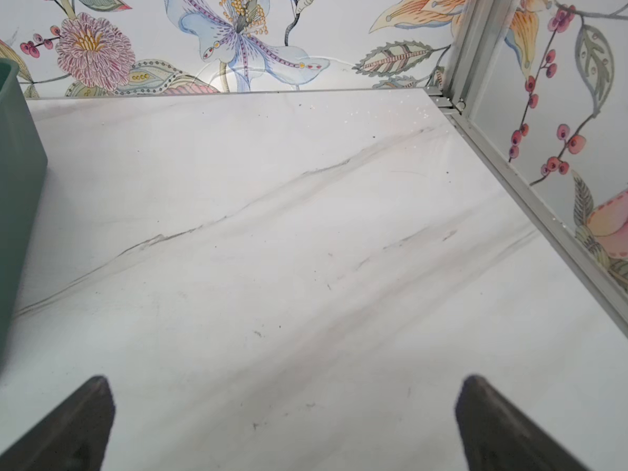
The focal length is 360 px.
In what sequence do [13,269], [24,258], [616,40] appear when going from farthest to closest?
[616,40] > [24,258] > [13,269]

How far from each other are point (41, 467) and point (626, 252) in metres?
0.390

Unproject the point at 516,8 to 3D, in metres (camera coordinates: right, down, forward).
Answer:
(0.224, -0.238, 0.392)

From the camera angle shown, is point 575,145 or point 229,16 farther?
point 229,16

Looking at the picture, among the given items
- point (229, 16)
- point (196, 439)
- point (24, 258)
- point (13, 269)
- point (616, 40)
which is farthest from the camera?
point (229, 16)

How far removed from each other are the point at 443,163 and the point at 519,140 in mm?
137

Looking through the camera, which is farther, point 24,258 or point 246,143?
point 246,143

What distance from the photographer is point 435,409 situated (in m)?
0.195

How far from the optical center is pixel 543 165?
38.0 centimetres

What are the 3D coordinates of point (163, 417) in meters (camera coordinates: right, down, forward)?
(-0.075, 0.083, 0.178)

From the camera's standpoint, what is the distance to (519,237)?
0.279m

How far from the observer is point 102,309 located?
21.0 cm

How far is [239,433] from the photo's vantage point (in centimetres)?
17.7

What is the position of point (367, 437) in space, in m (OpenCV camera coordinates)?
(0.024, 0.089, 0.183)

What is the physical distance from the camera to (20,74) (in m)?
0.388

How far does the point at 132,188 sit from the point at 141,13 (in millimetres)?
234

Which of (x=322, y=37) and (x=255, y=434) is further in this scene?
(x=322, y=37)

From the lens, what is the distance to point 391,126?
37.4 cm

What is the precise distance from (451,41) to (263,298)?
0.415 m

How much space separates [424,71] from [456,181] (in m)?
0.232

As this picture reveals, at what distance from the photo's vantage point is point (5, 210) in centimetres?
19.8

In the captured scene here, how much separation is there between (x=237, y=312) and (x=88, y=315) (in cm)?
8.9

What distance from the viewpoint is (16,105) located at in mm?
230
